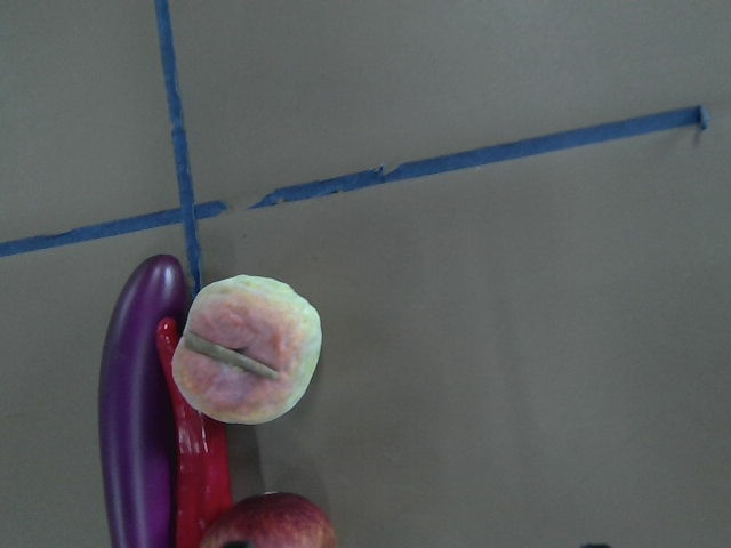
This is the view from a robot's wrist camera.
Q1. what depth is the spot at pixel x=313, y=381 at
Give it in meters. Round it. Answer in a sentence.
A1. In this image, the depth of the spot at pixel x=313, y=381 is roughly 0.32 m.

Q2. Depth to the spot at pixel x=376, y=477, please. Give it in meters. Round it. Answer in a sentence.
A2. In camera coordinates, the spot at pixel x=376, y=477 has a depth of 0.31 m.

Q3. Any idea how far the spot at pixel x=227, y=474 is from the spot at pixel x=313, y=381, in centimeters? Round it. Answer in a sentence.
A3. The Euclidean distance from the spot at pixel x=227, y=474 to the spot at pixel x=313, y=381 measures 8 cm.

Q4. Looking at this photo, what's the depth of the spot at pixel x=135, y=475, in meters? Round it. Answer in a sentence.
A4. From where the picture was taken, the spot at pixel x=135, y=475 is about 0.30 m away.

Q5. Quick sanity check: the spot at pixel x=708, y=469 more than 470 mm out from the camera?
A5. No

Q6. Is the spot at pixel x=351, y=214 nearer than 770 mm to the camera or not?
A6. Yes

